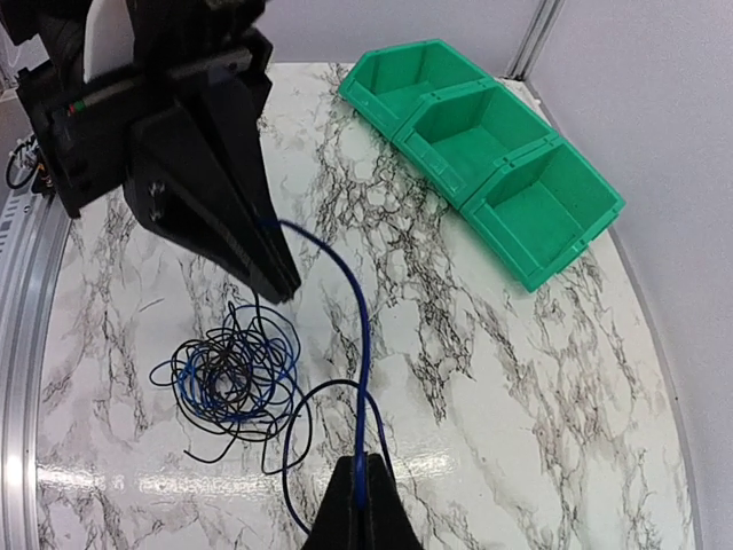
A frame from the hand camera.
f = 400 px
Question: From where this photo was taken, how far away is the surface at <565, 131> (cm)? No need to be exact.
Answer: Somewhere near 60cm.

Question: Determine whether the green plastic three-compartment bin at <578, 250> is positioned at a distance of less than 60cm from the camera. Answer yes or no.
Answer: yes

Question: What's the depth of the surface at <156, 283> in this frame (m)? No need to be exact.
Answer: About 0.36m.

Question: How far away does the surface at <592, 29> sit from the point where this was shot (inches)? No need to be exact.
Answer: 19in.

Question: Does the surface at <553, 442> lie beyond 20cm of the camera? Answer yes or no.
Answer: yes

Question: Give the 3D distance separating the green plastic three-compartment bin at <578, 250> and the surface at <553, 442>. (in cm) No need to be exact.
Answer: Just about 19cm.

